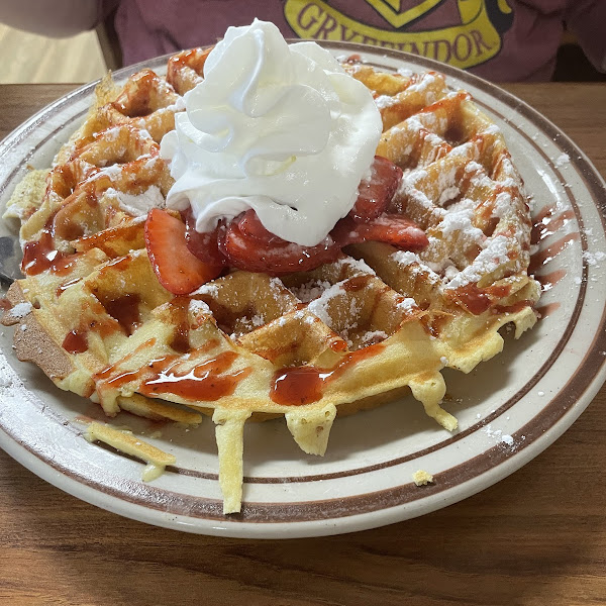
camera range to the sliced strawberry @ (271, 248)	33.6 centimeters
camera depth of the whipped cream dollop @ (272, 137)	34.0 centimeters
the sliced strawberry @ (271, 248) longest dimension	4.0 centimeters
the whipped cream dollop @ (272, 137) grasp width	7.6 centimeters
